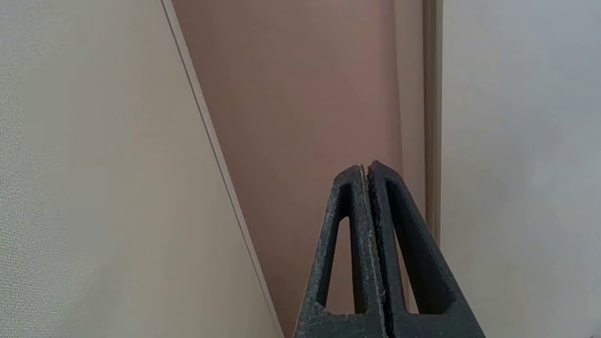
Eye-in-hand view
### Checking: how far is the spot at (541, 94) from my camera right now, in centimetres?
53.7 centimetres

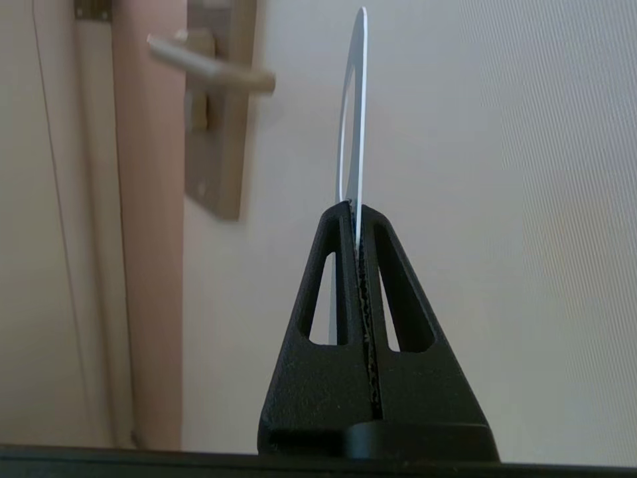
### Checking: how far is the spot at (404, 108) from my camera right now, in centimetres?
25.2 centimetres

